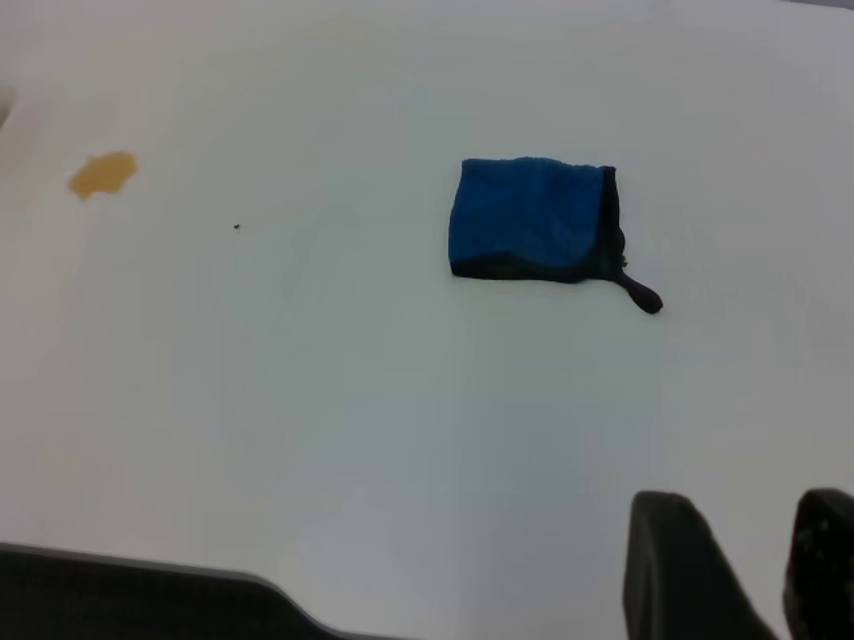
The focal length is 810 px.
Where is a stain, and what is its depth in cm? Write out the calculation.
Pixel: (103, 172)
Endpoints: (69, 181), (138, 166)
Apparent size = √((138 − 69)² + (181 − 166)²) = 71 px
True size ≈ 5.1 cm
Distance from the camera = focal length × true size ÷ apparent size = 810 × 5.1 ÷ 71 = 58.2 cm
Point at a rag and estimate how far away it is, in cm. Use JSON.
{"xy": [534, 220], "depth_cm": 58.6}
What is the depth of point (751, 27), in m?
0.732
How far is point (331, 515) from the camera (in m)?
0.483
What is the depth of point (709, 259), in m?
0.590
